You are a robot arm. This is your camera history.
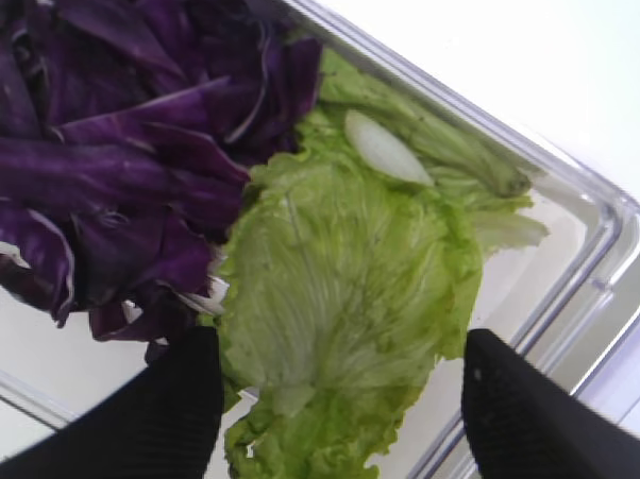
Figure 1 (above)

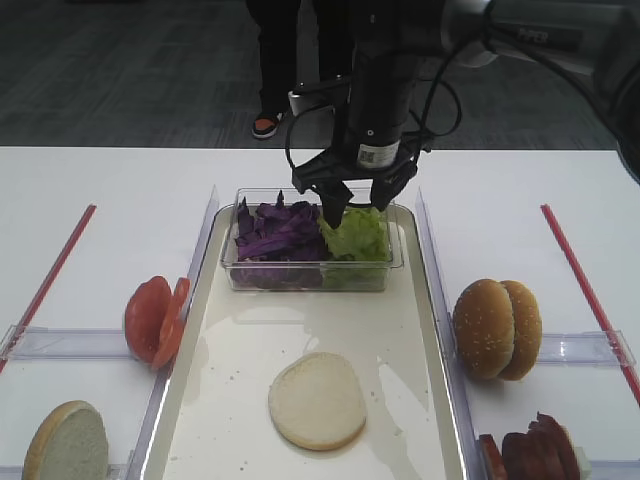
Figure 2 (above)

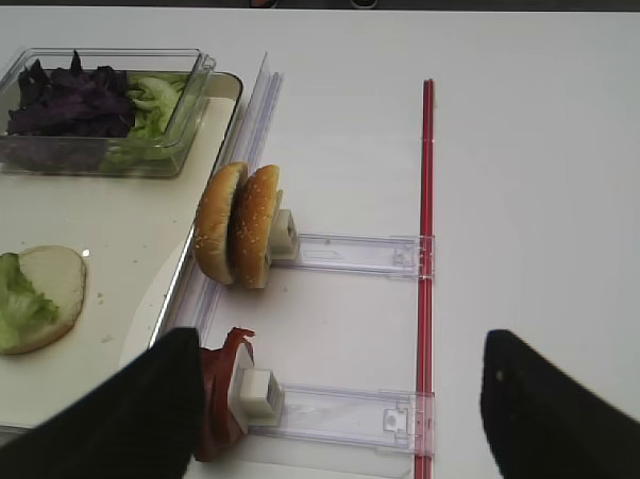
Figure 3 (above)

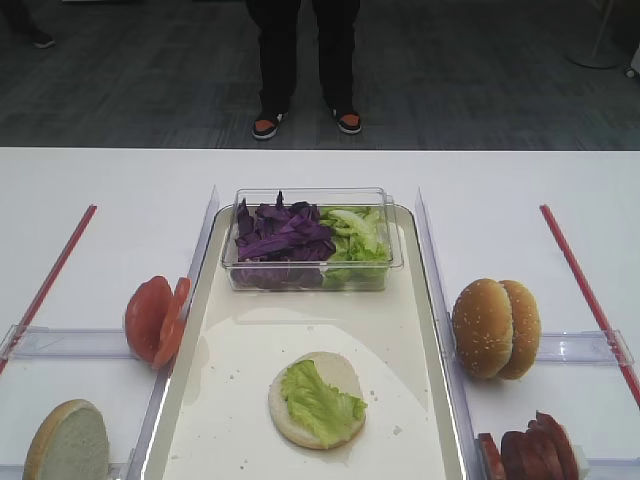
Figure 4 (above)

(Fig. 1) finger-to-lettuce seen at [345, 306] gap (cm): 3.6
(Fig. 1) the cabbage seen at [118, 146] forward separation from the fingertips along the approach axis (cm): 4.7
